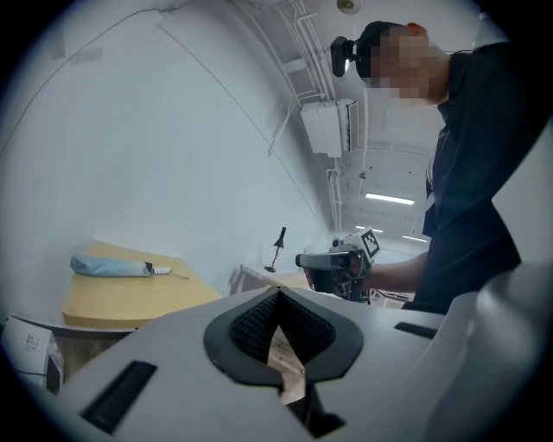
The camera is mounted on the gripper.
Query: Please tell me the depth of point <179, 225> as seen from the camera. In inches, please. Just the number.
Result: 31.5
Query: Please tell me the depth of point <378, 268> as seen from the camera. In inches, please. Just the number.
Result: 8.7
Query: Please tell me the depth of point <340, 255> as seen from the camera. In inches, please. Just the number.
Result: 8.4
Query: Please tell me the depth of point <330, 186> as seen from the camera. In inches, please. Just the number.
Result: 117.8
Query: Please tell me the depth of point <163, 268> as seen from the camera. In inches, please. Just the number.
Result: 19.7
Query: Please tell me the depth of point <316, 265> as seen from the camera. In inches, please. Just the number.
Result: 8.5
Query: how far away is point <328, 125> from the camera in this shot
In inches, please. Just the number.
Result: 61.1
